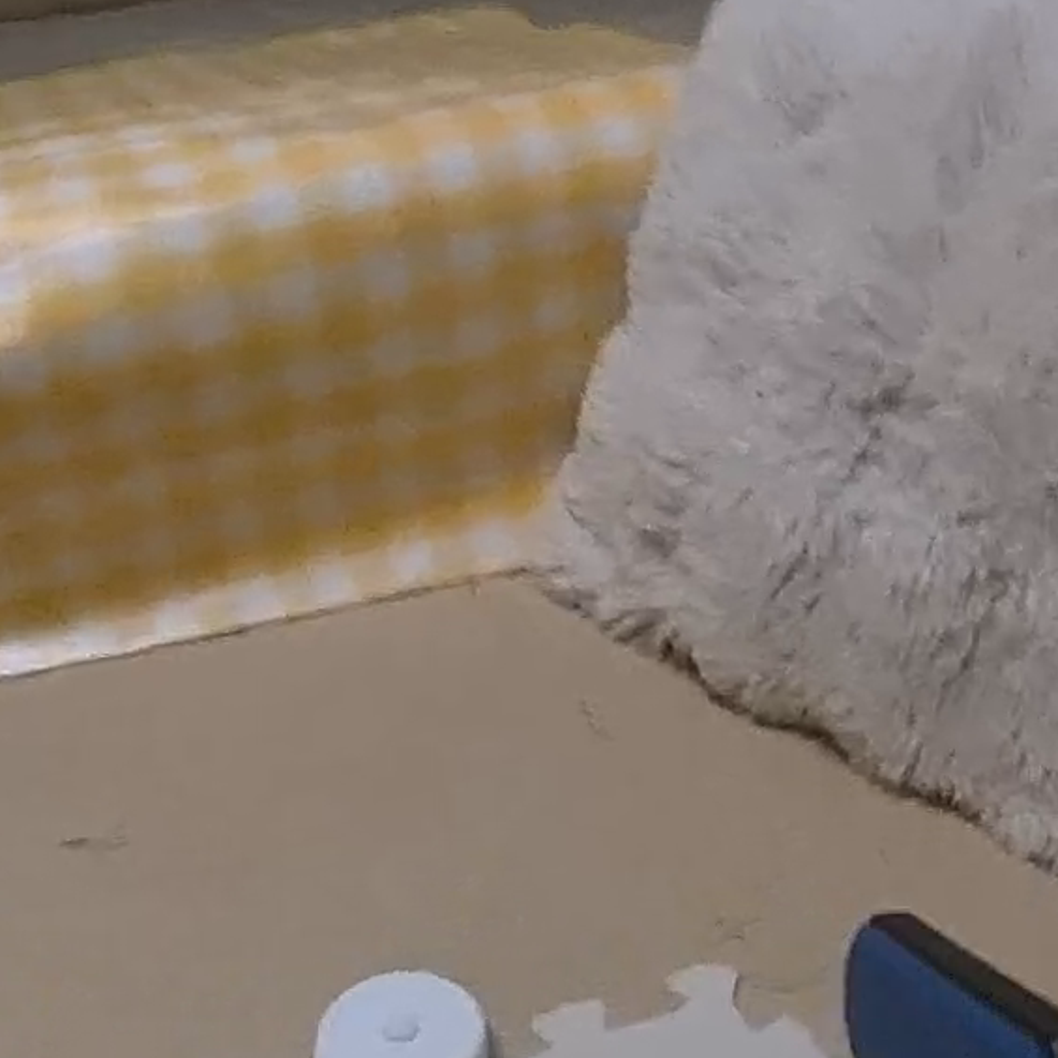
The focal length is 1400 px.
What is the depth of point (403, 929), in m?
0.477
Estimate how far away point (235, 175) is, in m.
0.562
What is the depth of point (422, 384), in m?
0.622
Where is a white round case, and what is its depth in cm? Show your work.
Pixel: (403, 1047)
Edge pixels: (313, 1051), (491, 1051)
Apparent size = 491 - 313 = 178 px
Real size: about 5.5 cm
Distance from the camera = focal length * real size / apparent size = 1400 * 5.5 / 178 = 43.3 cm
